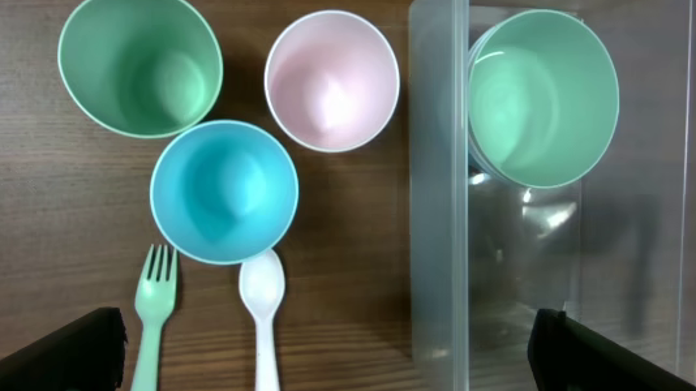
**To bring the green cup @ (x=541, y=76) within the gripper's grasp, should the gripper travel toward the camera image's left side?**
no

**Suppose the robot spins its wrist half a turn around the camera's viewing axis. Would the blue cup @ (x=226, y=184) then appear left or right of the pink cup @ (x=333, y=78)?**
right

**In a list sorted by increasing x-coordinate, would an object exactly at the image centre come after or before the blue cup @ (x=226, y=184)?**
after

